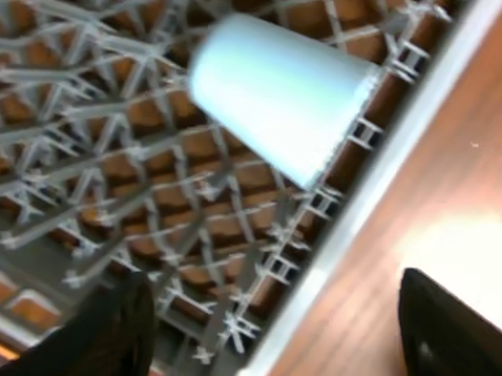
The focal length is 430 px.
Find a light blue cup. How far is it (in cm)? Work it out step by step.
Pixel: (276, 94)
Edges: (205, 38), (348, 133)
Apparent size = √((348 − 205)² + (133 − 38)²) = 172 px
Real size ≈ 8.6 cm
Distance from the camera = focal length × real size / apparent size = 430 × 8.6 / 172 = 21.5 cm
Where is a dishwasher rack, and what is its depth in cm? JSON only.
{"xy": [9, 114], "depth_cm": 37.6}
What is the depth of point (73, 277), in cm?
36.0
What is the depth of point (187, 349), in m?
0.363
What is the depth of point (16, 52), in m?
0.353
